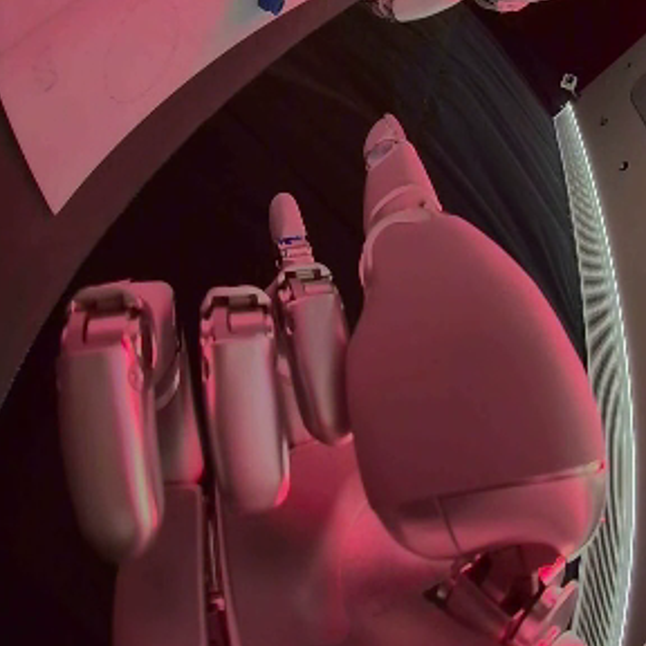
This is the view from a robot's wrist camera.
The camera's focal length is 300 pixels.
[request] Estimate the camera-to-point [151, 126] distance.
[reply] 22.1cm
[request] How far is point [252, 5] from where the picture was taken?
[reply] 21.7cm
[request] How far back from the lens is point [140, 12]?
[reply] 12.4cm
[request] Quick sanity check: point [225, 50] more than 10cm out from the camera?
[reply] yep
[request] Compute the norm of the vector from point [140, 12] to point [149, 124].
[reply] 10.0cm
